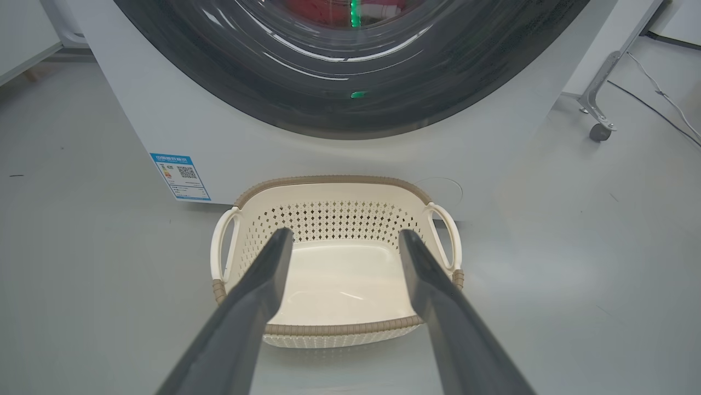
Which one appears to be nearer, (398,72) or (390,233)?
(398,72)

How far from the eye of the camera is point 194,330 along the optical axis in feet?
1.253

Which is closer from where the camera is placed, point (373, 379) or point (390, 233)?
point (373, 379)

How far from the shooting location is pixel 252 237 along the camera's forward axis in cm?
39.5

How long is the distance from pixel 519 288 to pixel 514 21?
42.4 cm

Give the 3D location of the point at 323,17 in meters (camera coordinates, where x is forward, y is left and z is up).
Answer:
(0.319, 0.033, 0.235)

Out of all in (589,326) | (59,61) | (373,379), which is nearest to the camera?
(373,379)

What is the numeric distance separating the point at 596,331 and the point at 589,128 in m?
0.795

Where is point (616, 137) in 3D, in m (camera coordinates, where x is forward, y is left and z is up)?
(0.881, -0.912, 0.250)

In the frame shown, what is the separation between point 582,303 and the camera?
47.0 cm

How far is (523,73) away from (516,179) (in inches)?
17.30

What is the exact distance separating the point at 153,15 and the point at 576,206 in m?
0.862

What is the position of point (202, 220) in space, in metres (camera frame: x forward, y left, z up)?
(0.511, 0.287, -0.019)

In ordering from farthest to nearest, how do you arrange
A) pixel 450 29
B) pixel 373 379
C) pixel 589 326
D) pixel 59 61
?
1. pixel 59 61
2. pixel 589 326
3. pixel 373 379
4. pixel 450 29

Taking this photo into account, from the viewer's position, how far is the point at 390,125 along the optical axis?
319 mm

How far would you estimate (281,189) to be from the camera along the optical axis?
39.6 cm

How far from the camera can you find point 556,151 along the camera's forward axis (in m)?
0.791

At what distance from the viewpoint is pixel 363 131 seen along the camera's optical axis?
0.326m

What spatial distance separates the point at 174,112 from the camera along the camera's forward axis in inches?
14.15

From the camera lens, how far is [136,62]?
31.1 centimetres

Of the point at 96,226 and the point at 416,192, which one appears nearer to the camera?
the point at 416,192

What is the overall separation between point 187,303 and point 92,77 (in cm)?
92.3

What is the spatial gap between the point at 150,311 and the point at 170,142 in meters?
0.257
